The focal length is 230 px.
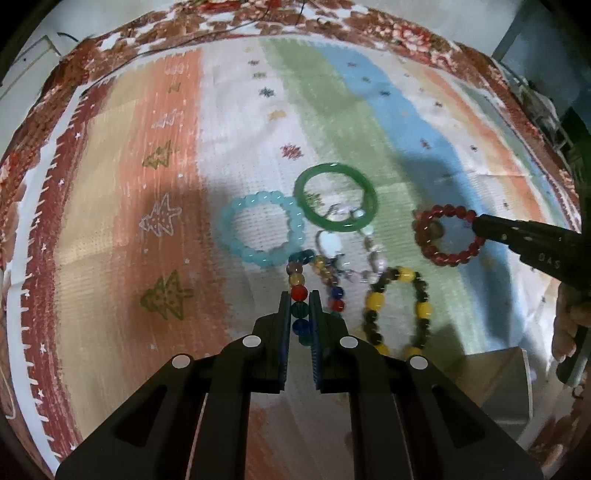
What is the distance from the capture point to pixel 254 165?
0.200m

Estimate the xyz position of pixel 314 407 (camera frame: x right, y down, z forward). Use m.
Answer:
(0.012, 0.116, 0.126)

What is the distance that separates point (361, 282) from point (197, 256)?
0.418 feet

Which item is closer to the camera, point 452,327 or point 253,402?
point 253,402

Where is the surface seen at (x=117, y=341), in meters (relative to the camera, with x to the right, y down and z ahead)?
(-0.136, 0.076, 0.120)

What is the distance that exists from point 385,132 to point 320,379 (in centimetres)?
28.4

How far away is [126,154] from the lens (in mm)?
187

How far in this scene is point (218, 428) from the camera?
3.7 cm

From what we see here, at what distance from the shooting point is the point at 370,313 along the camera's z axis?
0.517 ft

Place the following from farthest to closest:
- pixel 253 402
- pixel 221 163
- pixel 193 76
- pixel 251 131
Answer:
pixel 193 76 → pixel 251 131 → pixel 221 163 → pixel 253 402

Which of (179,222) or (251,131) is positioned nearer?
(179,222)

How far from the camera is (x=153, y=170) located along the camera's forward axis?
0.183m

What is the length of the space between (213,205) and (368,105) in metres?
0.257

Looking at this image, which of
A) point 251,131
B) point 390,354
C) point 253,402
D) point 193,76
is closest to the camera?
point 253,402

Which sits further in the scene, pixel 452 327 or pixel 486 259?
pixel 486 259

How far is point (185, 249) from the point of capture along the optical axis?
16.0 centimetres

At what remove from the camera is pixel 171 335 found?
132 mm

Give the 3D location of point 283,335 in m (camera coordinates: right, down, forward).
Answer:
(-0.005, 0.037, 0.082)

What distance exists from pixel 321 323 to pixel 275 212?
113 millimetres

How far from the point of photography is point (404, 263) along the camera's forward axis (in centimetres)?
18.3

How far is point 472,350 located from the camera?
0.517 feet

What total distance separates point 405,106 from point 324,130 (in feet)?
0.619

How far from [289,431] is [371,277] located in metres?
0.134
